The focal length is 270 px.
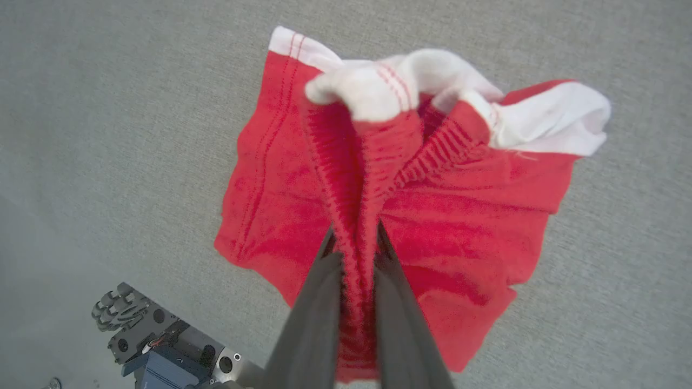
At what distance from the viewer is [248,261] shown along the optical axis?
185 millimetres

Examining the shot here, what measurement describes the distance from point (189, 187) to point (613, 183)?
27.3 cm

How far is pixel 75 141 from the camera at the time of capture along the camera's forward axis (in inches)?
8.59

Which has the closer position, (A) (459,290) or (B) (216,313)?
(A) (459,290)

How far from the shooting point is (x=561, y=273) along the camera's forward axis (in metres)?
0.147

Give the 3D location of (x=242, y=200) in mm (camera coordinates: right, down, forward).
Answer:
(-72, 5, 183)

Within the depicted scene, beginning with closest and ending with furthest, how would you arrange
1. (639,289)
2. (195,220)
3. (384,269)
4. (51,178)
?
(384,269), (639,289), (195,220), (51,178)

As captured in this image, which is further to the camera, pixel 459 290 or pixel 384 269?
pixel 459 290

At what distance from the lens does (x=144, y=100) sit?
0.201 m

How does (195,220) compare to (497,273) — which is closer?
(497,273)

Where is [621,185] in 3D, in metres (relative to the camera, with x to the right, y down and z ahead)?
(0.151, -0.005, 0.141)

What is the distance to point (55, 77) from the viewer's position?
8.71 inches

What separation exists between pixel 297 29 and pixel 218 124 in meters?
0.085

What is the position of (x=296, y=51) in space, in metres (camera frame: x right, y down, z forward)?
(-0.033, -0.093, 0.172)

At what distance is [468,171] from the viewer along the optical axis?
5.59 inches

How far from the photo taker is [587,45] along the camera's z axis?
0.145 m

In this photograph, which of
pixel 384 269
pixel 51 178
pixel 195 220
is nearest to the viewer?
pixel 384 269

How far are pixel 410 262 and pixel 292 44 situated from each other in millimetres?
156

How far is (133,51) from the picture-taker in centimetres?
20.4

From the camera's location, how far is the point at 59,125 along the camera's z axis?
0.726 feet

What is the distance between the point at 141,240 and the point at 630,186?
0.337m

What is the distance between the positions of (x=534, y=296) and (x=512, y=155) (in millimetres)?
82

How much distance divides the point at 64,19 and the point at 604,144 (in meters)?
0.425
